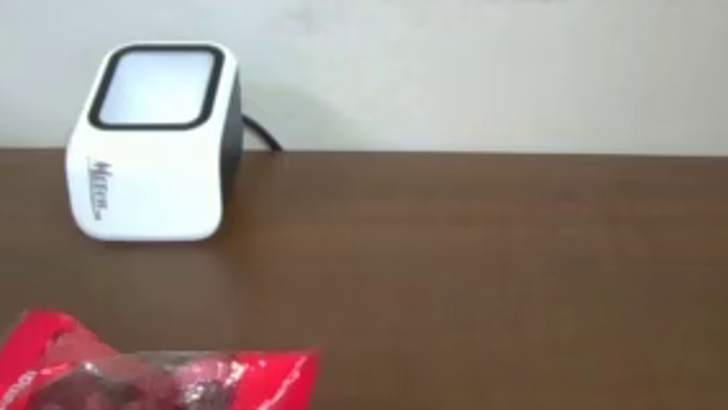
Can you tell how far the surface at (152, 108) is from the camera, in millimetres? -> It's about 519mm away.
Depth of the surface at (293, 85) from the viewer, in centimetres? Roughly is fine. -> Maybe 61cm.
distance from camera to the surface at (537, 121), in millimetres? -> About 610mm.
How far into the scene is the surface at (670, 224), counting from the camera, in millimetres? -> 519mm or so.
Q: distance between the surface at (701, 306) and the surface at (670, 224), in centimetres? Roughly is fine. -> Close to 10cm.
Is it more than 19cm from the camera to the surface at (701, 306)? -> yes
